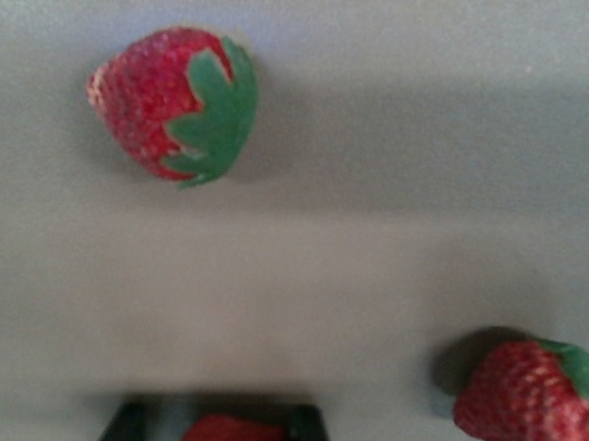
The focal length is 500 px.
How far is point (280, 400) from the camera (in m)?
0.147
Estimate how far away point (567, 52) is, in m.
0.112
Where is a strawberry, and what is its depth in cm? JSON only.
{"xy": [177, 99], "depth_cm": 9.2}
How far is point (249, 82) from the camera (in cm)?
10.2
